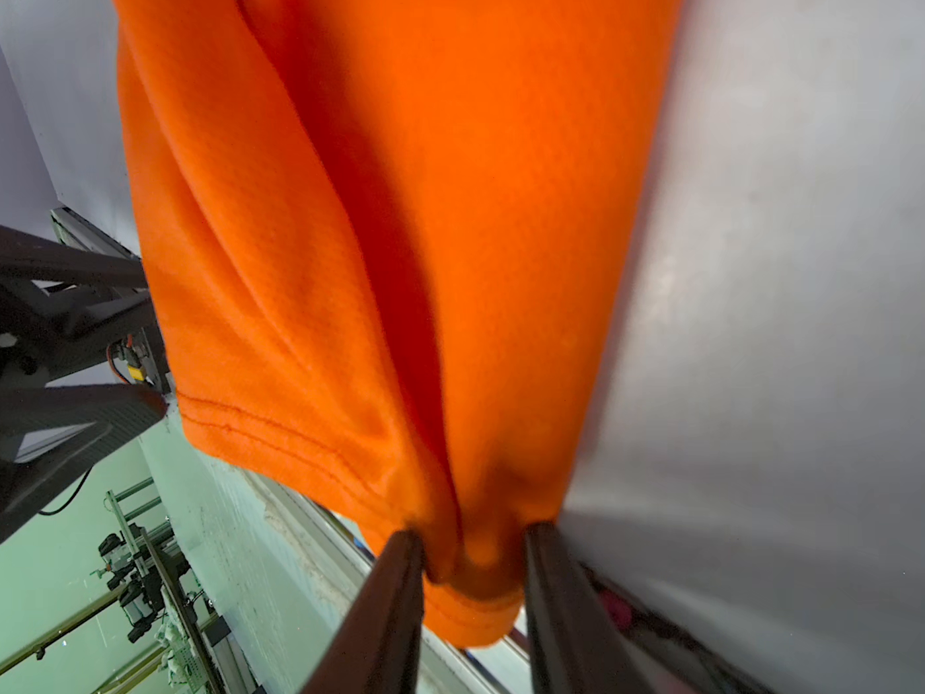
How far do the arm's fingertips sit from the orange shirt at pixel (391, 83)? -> Around 0.086 metres.
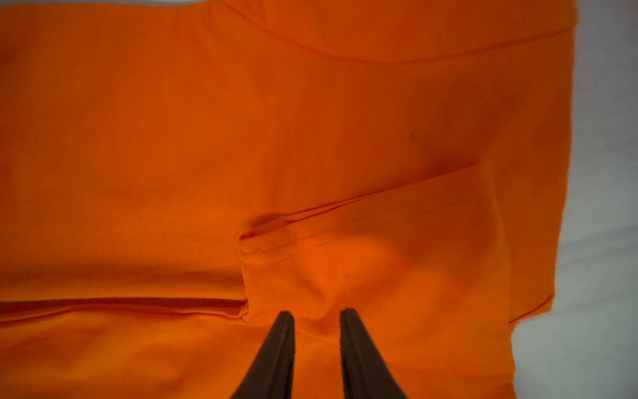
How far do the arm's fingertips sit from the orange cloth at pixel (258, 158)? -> Around 0.088 metres.
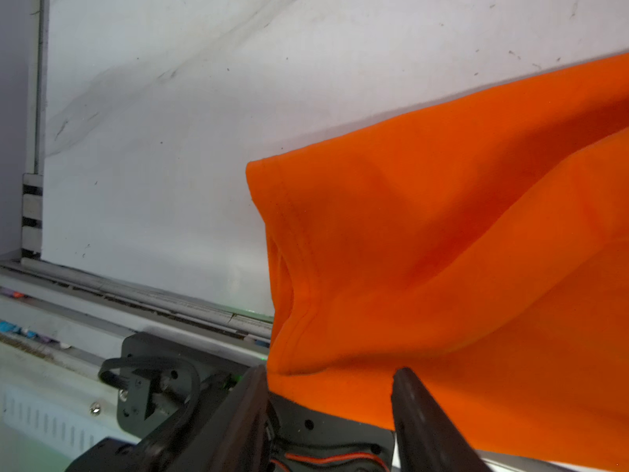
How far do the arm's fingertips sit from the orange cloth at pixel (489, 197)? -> Around 0.107 metres.
